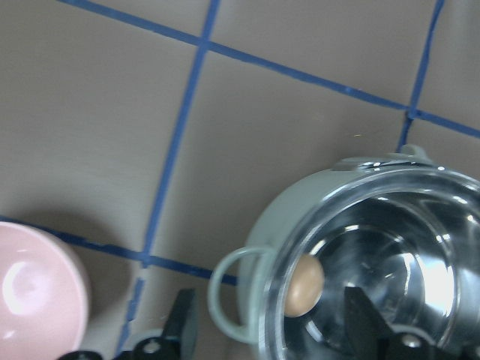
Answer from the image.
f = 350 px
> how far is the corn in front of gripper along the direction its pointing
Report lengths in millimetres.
I can't tell, because I don't see any corn.
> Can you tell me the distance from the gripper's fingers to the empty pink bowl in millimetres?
Around 308 mm, I'd say.
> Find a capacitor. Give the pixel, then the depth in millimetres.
I can't tell, because I don't see any capacitor.
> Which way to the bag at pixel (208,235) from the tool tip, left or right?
I'd need a view that shows the bag, and this one doesn't.
